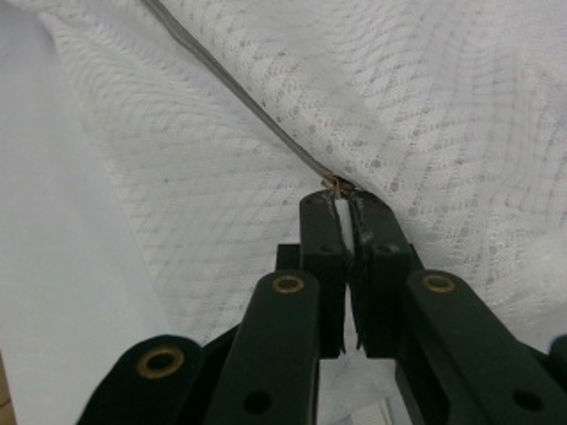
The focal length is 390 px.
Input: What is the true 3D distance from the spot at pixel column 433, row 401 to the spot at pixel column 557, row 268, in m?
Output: It's about 0.055 m.
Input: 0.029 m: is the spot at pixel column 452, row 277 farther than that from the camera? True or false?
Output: True
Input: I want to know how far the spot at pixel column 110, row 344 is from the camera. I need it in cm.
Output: About 15.7 cm from the camera.
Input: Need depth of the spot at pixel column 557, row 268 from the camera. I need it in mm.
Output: Estimated at 90 mm.
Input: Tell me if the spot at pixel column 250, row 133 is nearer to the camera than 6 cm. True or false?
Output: False
